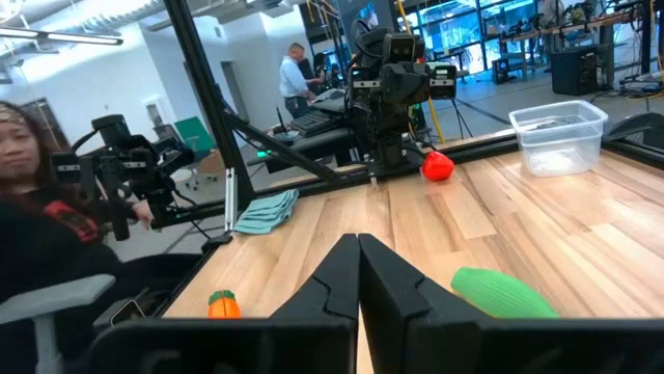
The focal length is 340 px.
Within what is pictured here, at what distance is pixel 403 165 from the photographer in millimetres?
735

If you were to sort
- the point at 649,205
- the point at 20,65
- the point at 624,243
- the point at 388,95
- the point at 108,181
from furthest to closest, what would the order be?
the point at 20,65 → the point at 108,181 → the point at 388,95 → the point at 649,205 → the point at 624,243

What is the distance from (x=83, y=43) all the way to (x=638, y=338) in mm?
5764

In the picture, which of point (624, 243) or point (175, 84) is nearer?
point (624, 243)

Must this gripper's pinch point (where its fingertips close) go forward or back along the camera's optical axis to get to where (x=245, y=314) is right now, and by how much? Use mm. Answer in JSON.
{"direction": "forward", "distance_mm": 312}

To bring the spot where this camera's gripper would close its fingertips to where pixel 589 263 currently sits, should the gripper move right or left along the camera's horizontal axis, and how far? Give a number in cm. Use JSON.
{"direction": "right", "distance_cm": 25.7}

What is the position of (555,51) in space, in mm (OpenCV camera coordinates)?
(2721, -1669, 4021)

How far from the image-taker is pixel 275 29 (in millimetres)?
4714

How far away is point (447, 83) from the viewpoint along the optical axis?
568 millimetres

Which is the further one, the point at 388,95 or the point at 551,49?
the point at 551,49

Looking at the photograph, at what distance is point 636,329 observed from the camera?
0.115 feet

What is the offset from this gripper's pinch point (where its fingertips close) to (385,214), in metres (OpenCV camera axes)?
(0.086, 0.023, 0.472)

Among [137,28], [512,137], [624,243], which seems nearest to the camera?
[624,243]

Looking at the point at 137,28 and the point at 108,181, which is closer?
the point at 108,181

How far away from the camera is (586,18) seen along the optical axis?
12.616ft

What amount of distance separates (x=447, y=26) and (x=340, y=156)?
4.358m

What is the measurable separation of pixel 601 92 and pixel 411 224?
458.9 centimetres

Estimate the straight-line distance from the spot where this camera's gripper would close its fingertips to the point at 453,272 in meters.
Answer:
0.320

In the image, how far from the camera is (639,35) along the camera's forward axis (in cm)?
364.5

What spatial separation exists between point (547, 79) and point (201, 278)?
5.471 m

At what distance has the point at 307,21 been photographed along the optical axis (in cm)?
470.1

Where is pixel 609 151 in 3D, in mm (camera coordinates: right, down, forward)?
(483, -67, 576)

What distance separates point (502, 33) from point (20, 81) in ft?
20.309

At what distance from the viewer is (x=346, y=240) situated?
0.100m

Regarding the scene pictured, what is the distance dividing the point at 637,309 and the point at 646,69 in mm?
4802

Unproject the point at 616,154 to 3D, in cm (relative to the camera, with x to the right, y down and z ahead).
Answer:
(48.2, -6.0, 56.0)

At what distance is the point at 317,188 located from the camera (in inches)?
30.66
